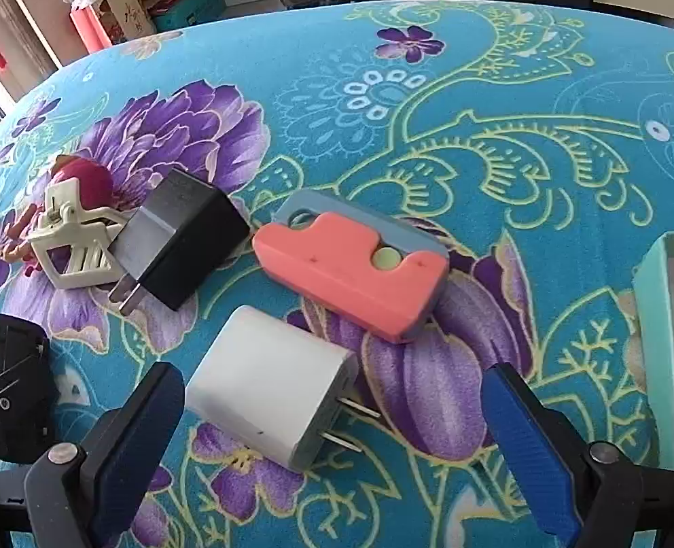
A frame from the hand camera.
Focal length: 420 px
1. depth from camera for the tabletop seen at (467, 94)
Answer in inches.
The tabletop seen at (467, 94) appears at a camera distance of 7.8in.
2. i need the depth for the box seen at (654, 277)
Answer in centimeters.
The camera sees the box seen at (654, 277) at a depth of 10.9cm.
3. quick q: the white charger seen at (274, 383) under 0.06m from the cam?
Nope
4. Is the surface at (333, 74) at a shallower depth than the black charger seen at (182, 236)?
Nope
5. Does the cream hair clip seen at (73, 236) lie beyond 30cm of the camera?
Nope
